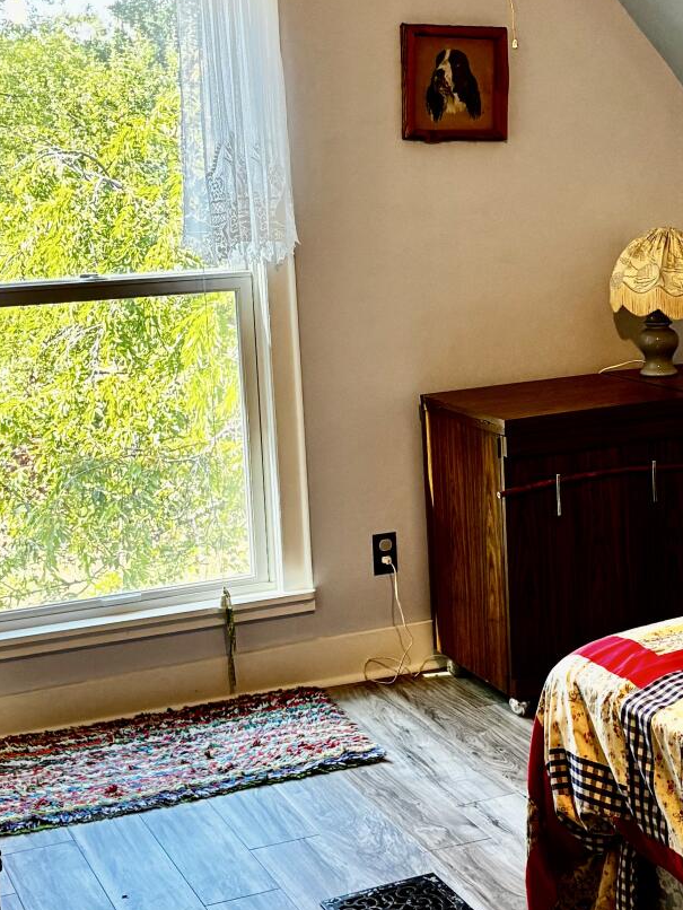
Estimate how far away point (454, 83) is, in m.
4.59
